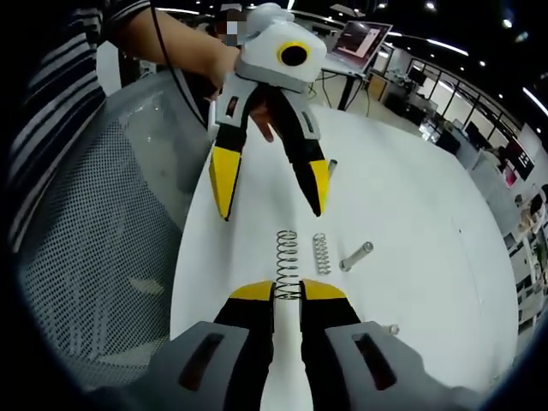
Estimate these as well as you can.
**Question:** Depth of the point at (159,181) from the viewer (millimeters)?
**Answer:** 214 mm

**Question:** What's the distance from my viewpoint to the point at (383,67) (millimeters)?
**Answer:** 3594 mm

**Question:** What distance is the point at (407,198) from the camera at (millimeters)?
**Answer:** 323 mm

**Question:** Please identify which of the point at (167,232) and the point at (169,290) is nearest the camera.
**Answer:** the point at (169,290)

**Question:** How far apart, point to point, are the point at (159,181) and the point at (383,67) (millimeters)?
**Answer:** 6161 mm

